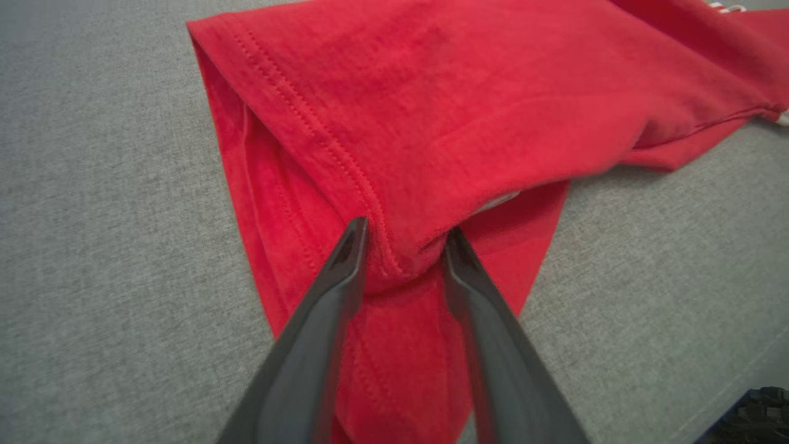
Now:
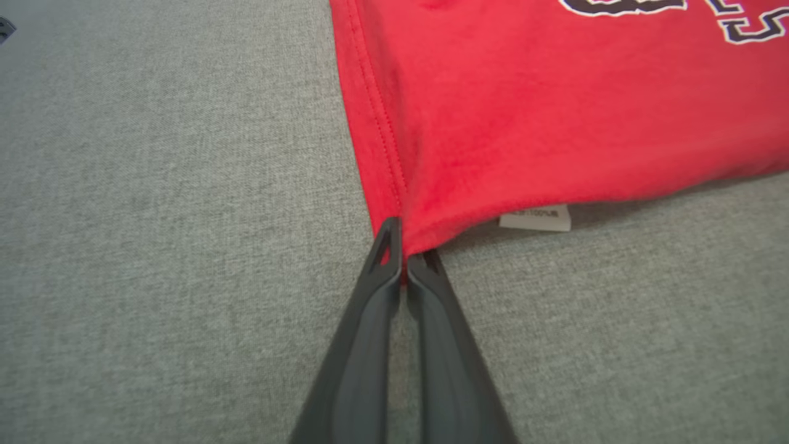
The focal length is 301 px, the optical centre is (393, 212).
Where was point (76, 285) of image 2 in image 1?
out of view
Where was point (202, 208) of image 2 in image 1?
out of view
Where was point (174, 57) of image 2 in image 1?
out of view
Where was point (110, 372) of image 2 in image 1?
out of view
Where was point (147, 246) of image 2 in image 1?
out of view
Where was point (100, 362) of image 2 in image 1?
out of view
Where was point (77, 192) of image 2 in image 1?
out of view
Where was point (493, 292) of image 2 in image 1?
[171, 419]
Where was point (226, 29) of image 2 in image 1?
out of view
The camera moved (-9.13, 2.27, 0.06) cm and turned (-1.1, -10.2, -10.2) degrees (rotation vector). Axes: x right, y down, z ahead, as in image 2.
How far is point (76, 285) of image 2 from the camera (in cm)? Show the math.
Match in image 1: out of view, so can't triangulate
Estimated depth ≈ 9.8 cm
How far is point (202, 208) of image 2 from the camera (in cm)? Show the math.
Match in image 1: out of view, so can't triangulate
Estimated depth ≈ 11.0 cm
